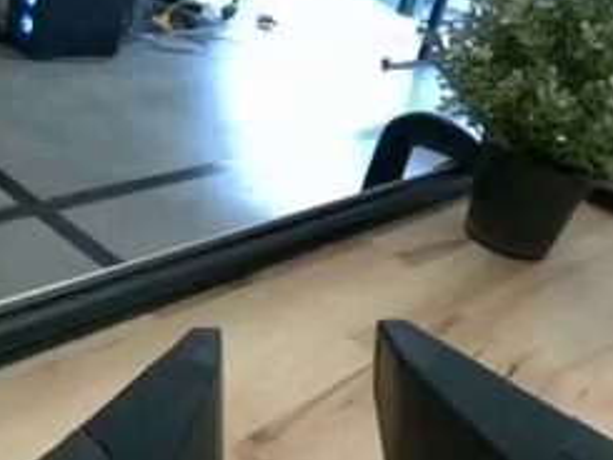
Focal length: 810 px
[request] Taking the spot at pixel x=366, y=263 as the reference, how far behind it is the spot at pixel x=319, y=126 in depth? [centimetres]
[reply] 282.5
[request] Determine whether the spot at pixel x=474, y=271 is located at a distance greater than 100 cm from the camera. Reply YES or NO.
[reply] NO
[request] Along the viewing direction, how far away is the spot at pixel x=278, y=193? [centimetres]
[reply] 266.8
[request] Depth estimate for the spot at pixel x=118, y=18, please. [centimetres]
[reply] 334.9
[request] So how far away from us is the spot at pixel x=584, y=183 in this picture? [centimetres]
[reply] 58.0
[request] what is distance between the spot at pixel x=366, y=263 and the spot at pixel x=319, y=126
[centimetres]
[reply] 286.1
